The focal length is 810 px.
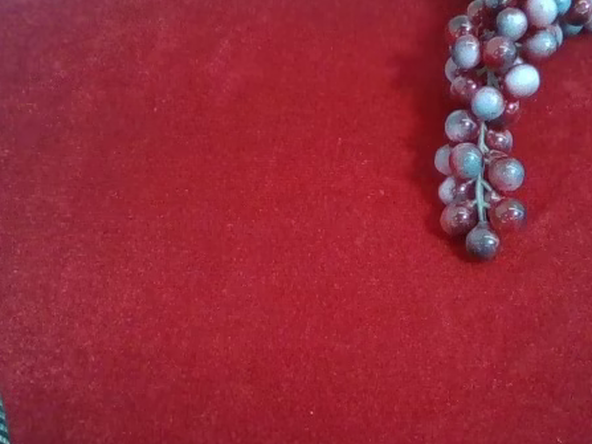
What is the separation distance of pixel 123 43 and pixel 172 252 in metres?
0.164

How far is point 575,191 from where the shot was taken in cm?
44.9

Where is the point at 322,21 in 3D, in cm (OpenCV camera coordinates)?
(1.7, -13.0, 53.0)

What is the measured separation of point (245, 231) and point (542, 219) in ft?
0.529

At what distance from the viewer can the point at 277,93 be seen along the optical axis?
1.618 ft

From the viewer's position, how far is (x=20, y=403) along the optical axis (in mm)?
376

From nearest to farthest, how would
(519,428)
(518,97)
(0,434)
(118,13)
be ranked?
(0,434) < (519,428) < (518,97) < (118,13)

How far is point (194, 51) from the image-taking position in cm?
51.3

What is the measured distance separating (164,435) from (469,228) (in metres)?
0.186

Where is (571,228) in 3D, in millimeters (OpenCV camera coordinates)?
(149, 4, 434)

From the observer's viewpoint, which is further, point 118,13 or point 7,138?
point 118,13

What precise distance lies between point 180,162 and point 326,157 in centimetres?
8.3

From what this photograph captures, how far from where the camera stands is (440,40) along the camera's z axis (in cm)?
51.9

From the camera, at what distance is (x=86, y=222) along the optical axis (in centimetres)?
43.7

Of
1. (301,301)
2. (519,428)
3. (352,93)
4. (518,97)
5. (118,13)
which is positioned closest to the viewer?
(519,428)

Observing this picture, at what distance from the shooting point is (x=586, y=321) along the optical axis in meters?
0.401

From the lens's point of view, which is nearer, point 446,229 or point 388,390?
point 388,390

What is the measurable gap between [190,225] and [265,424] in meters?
0.120

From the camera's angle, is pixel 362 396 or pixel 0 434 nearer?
pixel 0 434

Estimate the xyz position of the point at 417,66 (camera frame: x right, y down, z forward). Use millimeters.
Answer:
(76, -97, 506)

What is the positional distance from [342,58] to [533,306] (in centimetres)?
20.0

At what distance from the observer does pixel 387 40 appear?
1.704 ft

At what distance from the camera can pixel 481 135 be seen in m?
0.445
